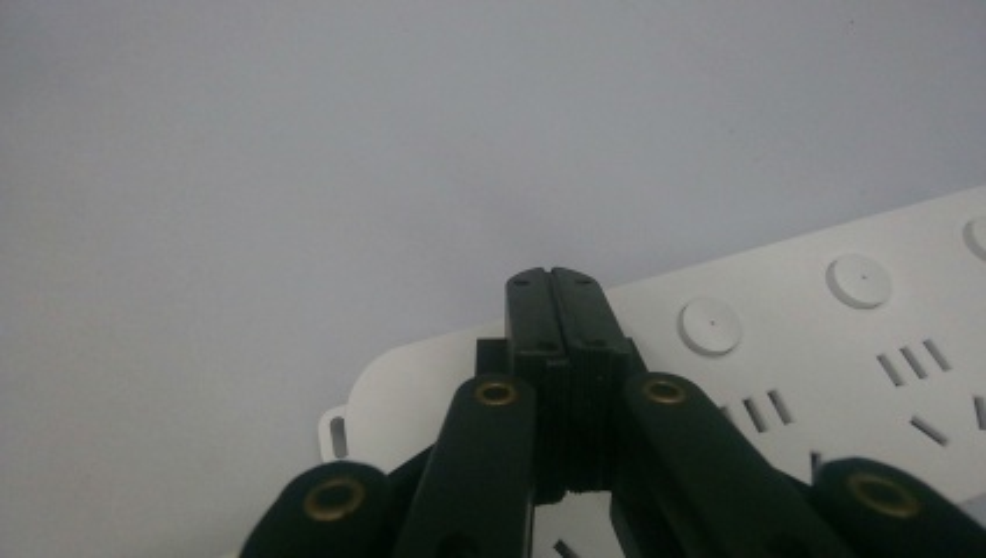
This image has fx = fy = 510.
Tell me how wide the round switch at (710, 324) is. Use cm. 1.5 centimetres, roughly.
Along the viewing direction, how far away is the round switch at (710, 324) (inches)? The depth is 4.7 inches.
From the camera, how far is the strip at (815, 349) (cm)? Roughly 11.7 centimetres.
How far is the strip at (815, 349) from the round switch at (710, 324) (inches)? About 1.0 inches, straight-line.
